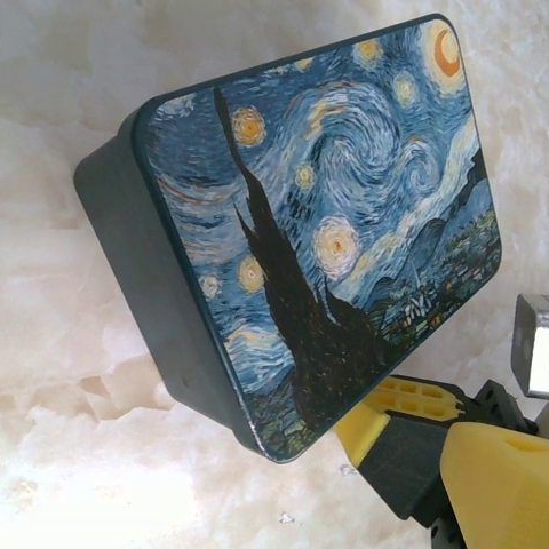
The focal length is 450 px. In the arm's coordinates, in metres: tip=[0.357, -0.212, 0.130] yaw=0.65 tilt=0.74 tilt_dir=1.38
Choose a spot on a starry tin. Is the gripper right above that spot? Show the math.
Starry tin: at (289, 211)
Spot straight below the gripper: (64, 361)
Offset right in the picture ≈ 0.054 m
Offset up in the picture ≈ 0.058 m
Picture right, in the arm's axes = (cos(yaw), sin(yaw)) = (cos(0.65), sin(0.65)) = (0.796, 0.605)
Picture up, in the arm's axes = (-sin(yaw), cos(yaw)) = (-0.605, 0.796)
Move = offset right × picture right + offset up × picture up = 0.054 × (0.796, 0.605) + 0.058 × (-0.605, 0.796) = (0.008, 0.079) m
New position = tip + move = (0.357, -0.212) + (0.008, 0.079) = (0.365, -0.133) m
Distance to move = √(0.008² + 0.079²) = 0.079 m
Lined up (within 0.02 m)? 0.079 ≥ 0.02, so no
